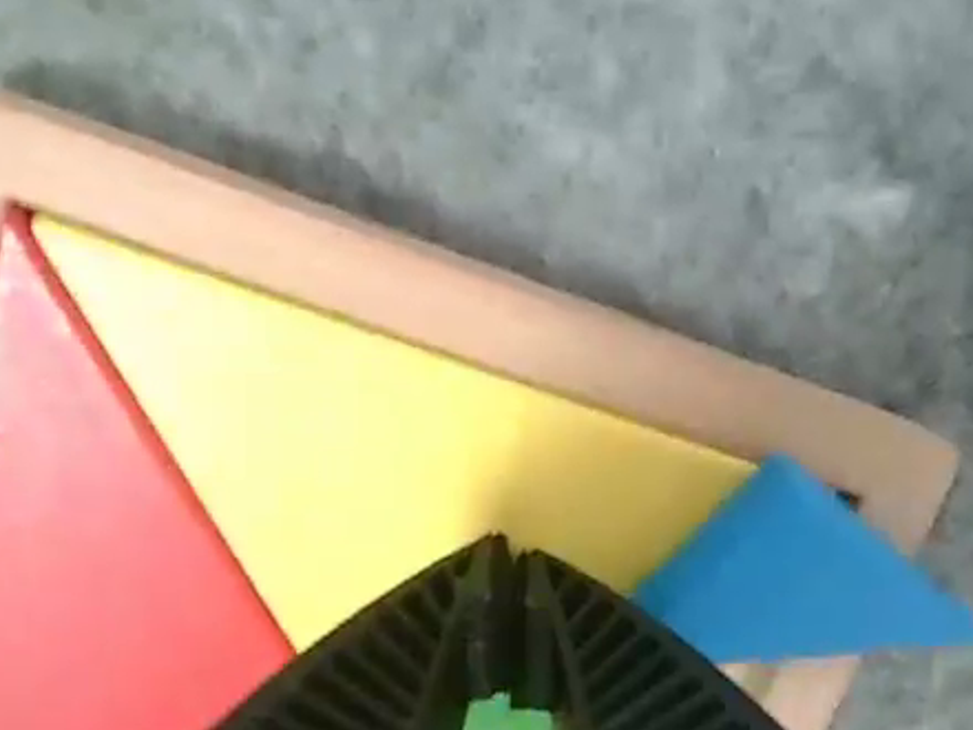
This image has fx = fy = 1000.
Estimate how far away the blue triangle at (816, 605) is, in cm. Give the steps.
Real span ≈ 2.0 cm
Edges: (765, 662), (880, 534)
Span in the image = sqrt((880 - 765)^2 + (662 - 534)^2) = 172 px
Depth = focal length * real span / span in the image = 1000 * 2.0 / 172 = 11.6 cm
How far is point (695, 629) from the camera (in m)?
0.12
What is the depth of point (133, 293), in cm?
11.3
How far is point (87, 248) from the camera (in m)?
0.11
